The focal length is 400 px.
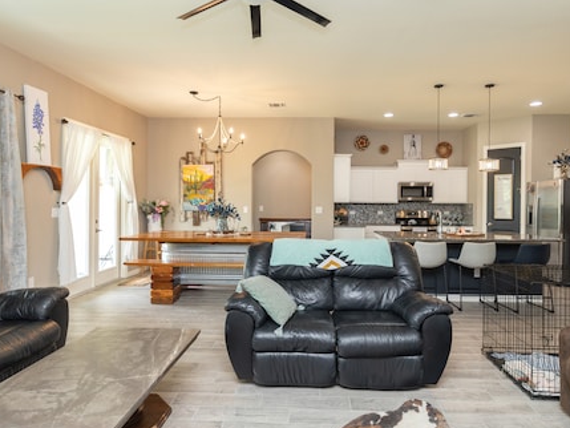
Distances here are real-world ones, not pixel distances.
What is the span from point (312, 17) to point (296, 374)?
2.41 meters

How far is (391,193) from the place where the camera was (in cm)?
821

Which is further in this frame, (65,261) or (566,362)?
(65,261)

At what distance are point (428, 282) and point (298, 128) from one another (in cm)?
365

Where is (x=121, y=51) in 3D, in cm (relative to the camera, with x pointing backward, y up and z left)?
(-436, 175, 175)

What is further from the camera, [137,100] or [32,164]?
[137,100]

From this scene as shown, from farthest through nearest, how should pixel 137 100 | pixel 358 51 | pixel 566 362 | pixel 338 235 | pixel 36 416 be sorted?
pixel 338 235 → pixel 137 100 → pixel 358 51 → pixel 566 362 → pixel 36 416

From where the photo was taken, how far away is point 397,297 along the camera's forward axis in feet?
10.8

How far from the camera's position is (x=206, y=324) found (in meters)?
4.32

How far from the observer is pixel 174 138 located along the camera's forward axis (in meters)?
7.72

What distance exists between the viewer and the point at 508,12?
10.8 feet

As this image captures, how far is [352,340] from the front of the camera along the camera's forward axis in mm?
2741

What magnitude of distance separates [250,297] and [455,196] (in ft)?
21.5

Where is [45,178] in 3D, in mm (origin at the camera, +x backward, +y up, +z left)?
(-4979, 429, 2891)

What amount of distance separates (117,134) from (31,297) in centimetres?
414

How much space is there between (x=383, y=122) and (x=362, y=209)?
74.3 inches

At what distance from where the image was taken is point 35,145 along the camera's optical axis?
4656 millimetres

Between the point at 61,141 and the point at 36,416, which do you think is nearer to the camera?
the point at 36,416

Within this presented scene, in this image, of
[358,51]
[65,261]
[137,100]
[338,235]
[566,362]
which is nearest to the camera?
[566,362]

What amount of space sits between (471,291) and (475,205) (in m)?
3.12

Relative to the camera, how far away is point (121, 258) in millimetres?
6784

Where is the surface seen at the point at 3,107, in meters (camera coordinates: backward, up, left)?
(-4.14, 1.08, 2.83)

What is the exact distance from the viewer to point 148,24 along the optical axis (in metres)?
3.69
